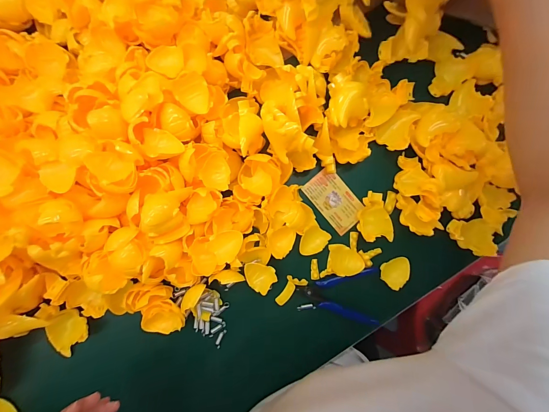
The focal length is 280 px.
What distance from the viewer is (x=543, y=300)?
0.633ft

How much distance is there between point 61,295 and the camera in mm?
339

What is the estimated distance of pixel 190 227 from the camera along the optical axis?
343 mm

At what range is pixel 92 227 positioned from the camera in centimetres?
31.2

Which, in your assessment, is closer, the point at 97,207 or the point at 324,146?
the point at 97,207

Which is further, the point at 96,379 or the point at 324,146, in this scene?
the point at 96,379

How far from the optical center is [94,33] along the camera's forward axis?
367mm

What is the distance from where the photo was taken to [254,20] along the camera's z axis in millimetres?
363

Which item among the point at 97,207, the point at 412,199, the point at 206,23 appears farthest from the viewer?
the point at 412,199

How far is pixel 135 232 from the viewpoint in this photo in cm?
31.8

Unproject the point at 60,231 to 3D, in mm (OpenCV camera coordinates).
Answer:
(-220, 26, 287)

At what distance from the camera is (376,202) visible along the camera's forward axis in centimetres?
38.8

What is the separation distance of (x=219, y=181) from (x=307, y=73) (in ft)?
0.578

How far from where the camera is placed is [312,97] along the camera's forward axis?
36.0 centimetres

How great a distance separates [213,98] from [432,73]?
32.0cm

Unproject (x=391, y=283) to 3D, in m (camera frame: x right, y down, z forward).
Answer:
(0.162, 0.108, 0.388)

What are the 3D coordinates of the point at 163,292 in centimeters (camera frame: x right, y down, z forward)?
(-14.0, 10.9, 35.2)

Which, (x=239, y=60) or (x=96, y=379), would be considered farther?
(x=96, y=379)

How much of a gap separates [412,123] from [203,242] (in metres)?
0.326

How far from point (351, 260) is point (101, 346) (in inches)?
16.10

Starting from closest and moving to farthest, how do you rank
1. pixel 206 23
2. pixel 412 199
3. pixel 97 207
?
pixel 97 207, pixel 206 23, pixel 412 199

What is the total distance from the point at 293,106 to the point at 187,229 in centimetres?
19.9

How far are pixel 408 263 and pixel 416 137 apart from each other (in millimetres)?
174
